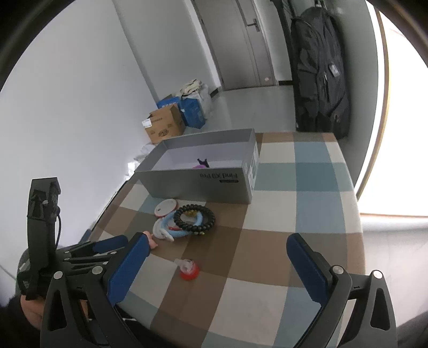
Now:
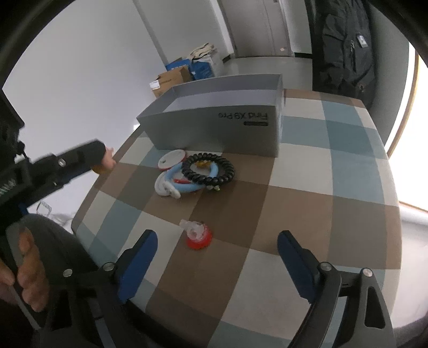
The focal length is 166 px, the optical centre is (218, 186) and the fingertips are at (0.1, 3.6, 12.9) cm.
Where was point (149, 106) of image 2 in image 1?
[144, 160]
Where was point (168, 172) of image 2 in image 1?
[163, 219]
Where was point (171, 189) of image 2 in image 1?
[166, 234]
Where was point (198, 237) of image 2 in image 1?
[188, 270]
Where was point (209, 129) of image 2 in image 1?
[194, 184]
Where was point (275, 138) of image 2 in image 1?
[246, 190]
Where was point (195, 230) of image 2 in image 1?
[186, 266]
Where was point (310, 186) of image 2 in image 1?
[277, 227]
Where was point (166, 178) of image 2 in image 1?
[162, 225]
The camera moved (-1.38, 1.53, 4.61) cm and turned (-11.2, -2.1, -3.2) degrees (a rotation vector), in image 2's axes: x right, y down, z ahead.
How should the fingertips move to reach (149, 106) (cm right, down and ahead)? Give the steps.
Same point in image 1: (144, 160)
Lens distortion: too large to triangulate
Estimated depth: about 21.1 cm
Right of the camera: about -10.2 cm
Down from the camera: about -11.9 cm
Offset = (right, down, depth) - fingertips = (-10.2, -11.9, 21.1) - (0.1, 3.6, 12.9) = (-10.3, -15.5, 8.2) cm
Between the fingers? no
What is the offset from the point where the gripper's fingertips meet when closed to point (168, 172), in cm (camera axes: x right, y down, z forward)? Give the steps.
Same point in image 1: (163, 219)
Lens distortion: too large to triangulate
Estimated depth: about 18.3 cm
Right of the camera: about -5.7 cm
Down from the camera: about -1.6 cm
Offset = (right, down, depth) - fingertips = (-5.7, -1.6, 18.3) - (0.1, 3.6, 12.9) = (-5.8, -5.2, 5.4) cm
Between the fingers? no
